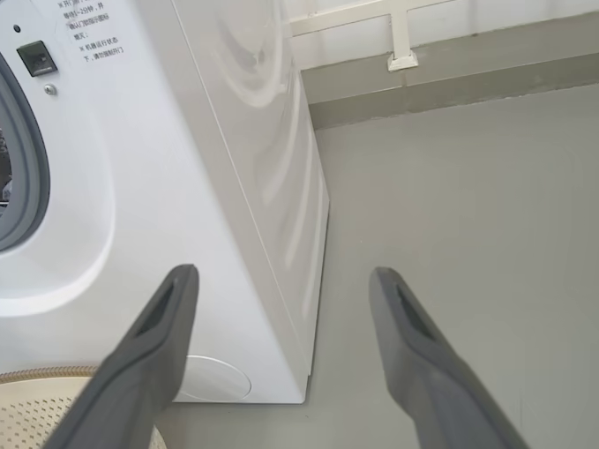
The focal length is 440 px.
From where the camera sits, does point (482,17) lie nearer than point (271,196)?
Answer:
Nope
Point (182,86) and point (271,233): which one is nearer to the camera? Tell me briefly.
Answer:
Of point (182,86) and point (271,233), nearest the camera position is point (182,86).
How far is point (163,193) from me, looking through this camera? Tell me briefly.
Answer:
In camera coordinates, point (163,193) has a depth of 12.9 inches.
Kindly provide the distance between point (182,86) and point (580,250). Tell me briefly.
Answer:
The vector from point (182,86) to point (580,250) has a length of 23.1 inches.
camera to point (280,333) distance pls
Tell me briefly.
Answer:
The camera sees point (280,333) at a depth of 17.6 inches.
